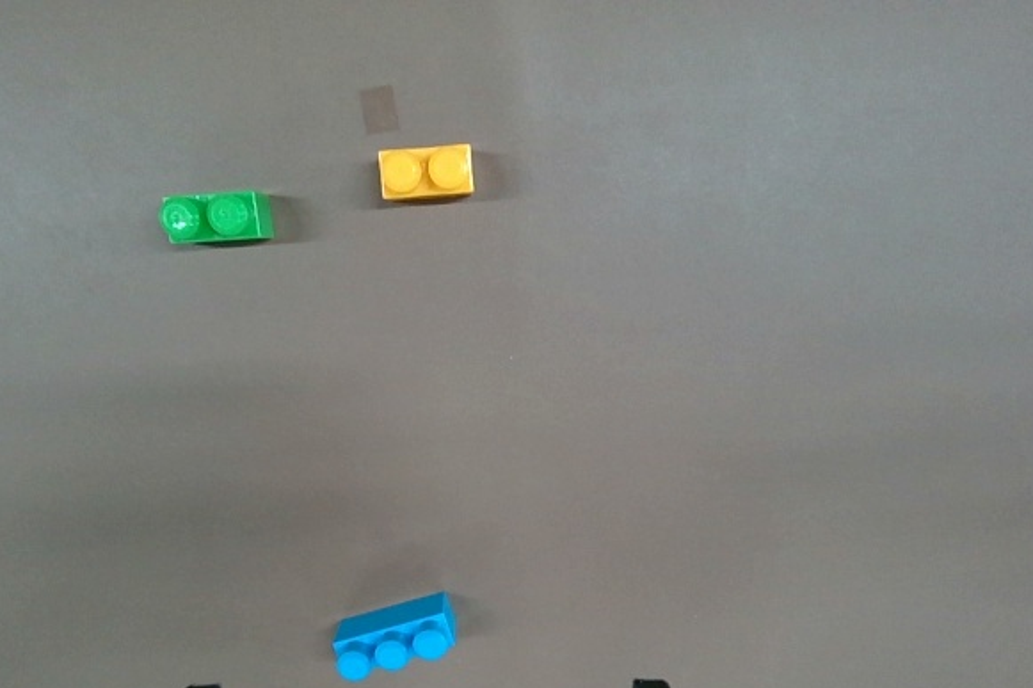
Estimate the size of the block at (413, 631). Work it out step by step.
Physical size ≈ 9.9 cm
Endpoints: (336, 653), (456, 620)
Size in the image = sqrt((456 - 336)^2 + (653 - 620)^2) = 124 px
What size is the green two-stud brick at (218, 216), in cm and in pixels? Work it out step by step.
Physical size ≈ 7.2 cm
Endpoints: (160, 221), (270, 213)
Size in the image = sqrt((270 - 160)^2 + (221 - 213)^2) = 110 px
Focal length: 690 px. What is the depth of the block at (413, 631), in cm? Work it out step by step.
Depth = focal length * physical size / size in the image = 690 * 9.9 / 124 = 55.1 cm
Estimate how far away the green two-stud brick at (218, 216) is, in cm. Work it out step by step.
Depth = focal length * physical size / size in the image = 690 * 7.2 / 110 = 45.2 cm
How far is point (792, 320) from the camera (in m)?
0.53
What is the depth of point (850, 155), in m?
0.50
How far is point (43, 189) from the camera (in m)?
0.49
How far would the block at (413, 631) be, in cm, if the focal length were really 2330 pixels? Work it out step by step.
Depth = focal length * physical size / size in the image = 2330 * 9.9 / 124 = 186.0 cm
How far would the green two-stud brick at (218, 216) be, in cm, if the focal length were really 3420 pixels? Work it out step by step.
Depth = focal length * physical size / size in the image = 3420 * 7.2 / 110 = 223.9 cm
